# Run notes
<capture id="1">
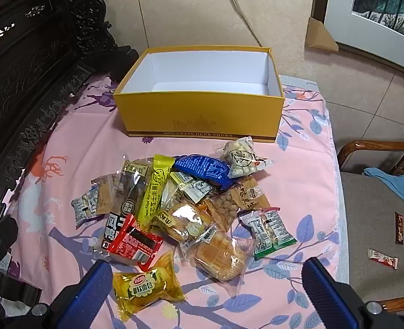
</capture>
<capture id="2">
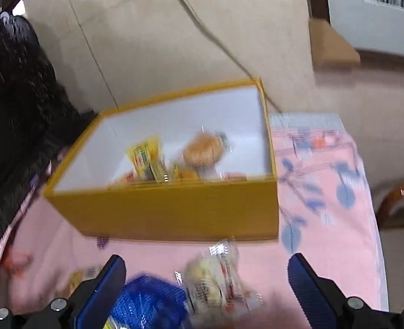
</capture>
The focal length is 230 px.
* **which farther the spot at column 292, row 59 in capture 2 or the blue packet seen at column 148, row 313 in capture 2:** spot at column 292, row 59 in capture 2
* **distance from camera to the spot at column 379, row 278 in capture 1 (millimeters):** 455
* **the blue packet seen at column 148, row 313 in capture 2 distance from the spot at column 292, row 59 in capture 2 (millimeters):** 472
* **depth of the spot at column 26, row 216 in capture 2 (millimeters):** 439
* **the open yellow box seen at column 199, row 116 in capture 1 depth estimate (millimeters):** 433
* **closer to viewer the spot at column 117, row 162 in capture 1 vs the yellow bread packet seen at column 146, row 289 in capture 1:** yellow bread packet seen at column 146, row 289 in capture 1
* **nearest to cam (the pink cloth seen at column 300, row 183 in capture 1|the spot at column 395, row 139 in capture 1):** pink cloth seen at column 300, row 183 in capture 1
